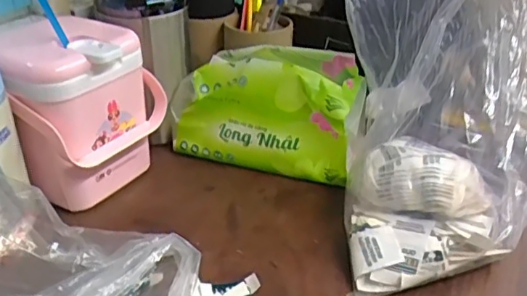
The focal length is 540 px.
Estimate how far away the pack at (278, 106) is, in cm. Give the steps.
Opposite edges: (170, 103), (354, 103)
Real size: about 19.7 cm
Apparent size = 354 - 170 = 184 px
Distance = focal length * real size / apparent size = 540 * 19.7 / 184 = 57.8 cm
